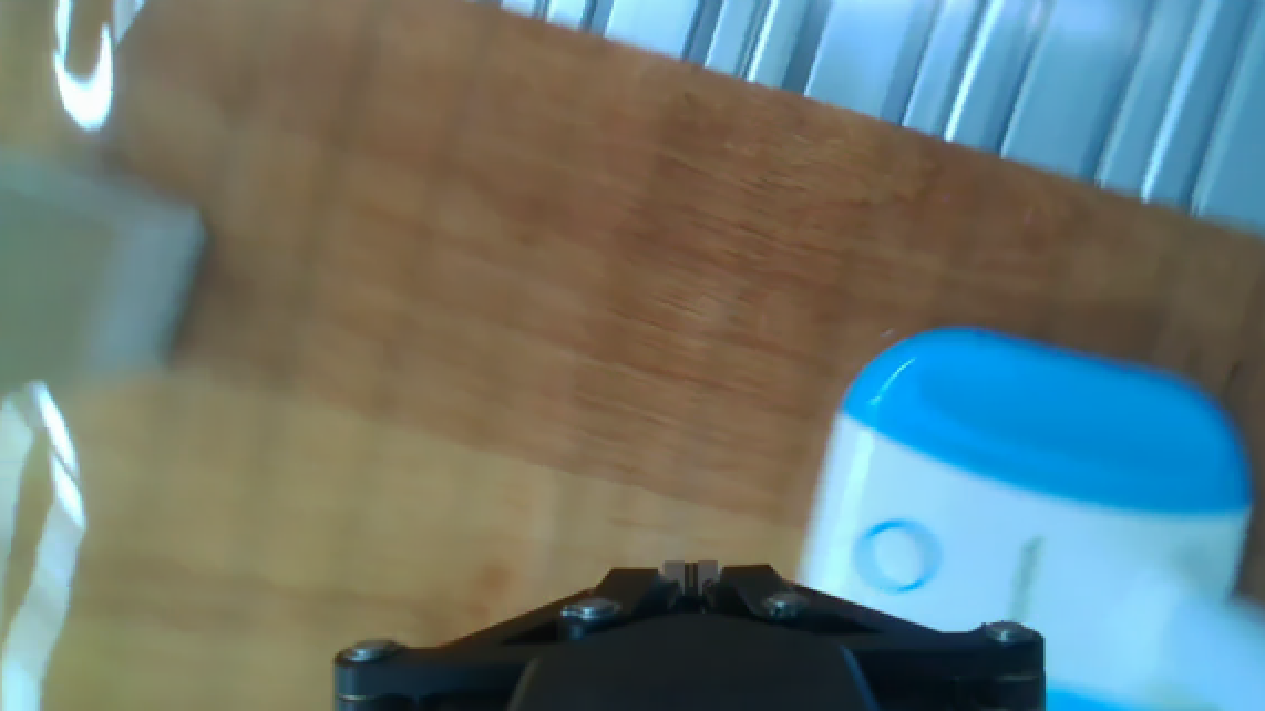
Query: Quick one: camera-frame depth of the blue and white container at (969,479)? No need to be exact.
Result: 36 centimetres
